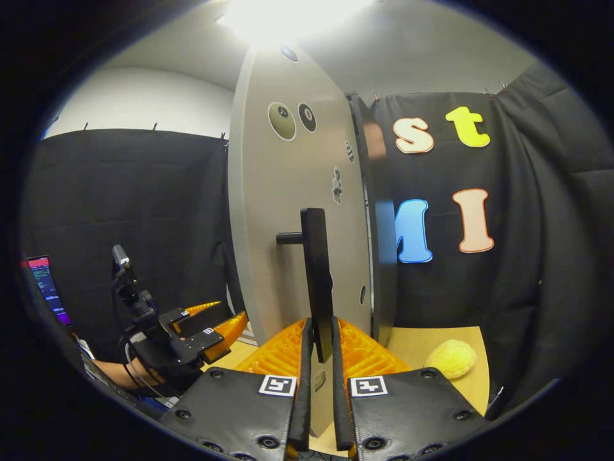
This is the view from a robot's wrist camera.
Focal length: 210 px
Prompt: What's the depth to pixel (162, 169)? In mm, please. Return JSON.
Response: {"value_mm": 680}

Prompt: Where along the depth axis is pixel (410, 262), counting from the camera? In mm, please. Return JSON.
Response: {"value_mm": 793}

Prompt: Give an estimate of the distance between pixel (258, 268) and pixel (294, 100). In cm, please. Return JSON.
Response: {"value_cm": 18.4}

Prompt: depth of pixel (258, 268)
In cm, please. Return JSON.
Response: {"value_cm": 11.5}

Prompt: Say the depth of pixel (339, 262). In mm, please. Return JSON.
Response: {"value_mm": 246}

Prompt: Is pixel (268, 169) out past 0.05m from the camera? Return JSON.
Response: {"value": true}

